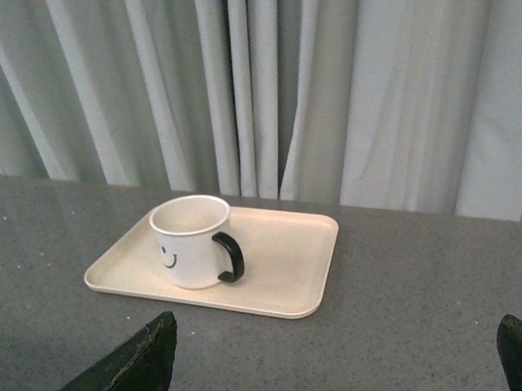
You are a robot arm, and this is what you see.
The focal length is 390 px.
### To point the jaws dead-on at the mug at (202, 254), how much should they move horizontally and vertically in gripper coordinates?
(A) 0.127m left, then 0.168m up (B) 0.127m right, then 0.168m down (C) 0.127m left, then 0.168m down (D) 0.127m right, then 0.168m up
(C)

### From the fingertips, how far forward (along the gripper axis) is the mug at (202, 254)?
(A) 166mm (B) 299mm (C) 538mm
(B)

